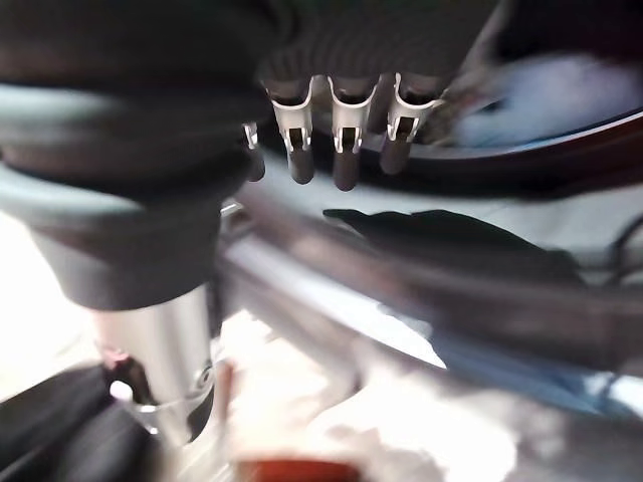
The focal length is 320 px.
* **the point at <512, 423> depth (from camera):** 15.7 cm
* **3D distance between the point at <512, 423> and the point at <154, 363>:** 17.0 cm
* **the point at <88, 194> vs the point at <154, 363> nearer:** The point at <88, 194>
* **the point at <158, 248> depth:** 6.2 cm
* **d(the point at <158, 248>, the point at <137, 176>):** 1.6 cm
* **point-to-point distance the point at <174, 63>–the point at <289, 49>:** 2.6 cm
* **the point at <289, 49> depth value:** 6.2 cm
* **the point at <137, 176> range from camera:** 5.1 cm
